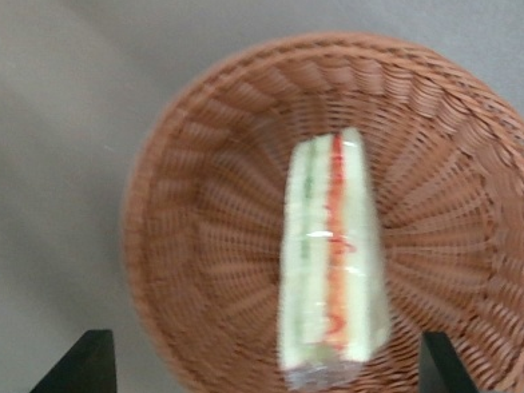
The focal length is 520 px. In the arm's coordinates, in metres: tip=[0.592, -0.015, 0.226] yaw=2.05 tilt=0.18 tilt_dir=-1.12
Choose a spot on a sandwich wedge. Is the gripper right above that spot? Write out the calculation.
Sandwich wedge: pixel (333, 253)
Where the gripper would land: (329, 226)
Gap right in the image ≈ 0.003 m
Gap up in the image ≈ -0.013 m
Image right, in the arm's axes = (cos(yaw), sin(yaw)) = (cos(2.05), sin(2.05)) = (-0.461, 0.887)
Image up, in the arm's axes = (-sin(yaw), cos(yaw)) = (-0.887, -0.461)
Move = gap right × image right + gap up × image up = 0.003 × (-0.461, 0.887) + (-0.013) × (-0.887, -0.461) = (0.010, 0.009) m
Target = tip + move = (0.592, -0.015) + (0.010, 0.009) = (0.602, -0.006) m
Length of the move = √(0.010² + 0.009²) = 0.013 m
Lined up (within 0.02 m)? 0.013 < 0.02, so yes
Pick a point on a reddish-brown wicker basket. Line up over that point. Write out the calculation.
Reddish-brown wicker basket: pixel (487, 207)
Where the gripper would land: (329, 226)
Gap right in the image ≈ 0.099 m
Gap up in the image ≈ -0.003 m
Image right, in the arm's axes = (cos(yaw), sin(yaw)) = (cos(2.05), sin(2.05)) = (-0.461, 0.887)
Image up, in the arm's axes = (-sin(yaw), cos(yaw)) = (-0.887, -0.461)
Move = gap right × image right + gap up × image up = 0.099 × (-0.461, 0.887) + (-0.003) × (-0.887, -0.461) = (-0.043, 0.089) m
Target = tip + move = (0.592, -0.015) + (-0.043, 0.089) = (0.549, 0.074) m
Length of the move = √((-0.043)² + 0.089²) = 0.099 m
Lined up before the move (within 0.02 m)? 0.099 ≥ 0.02, so no
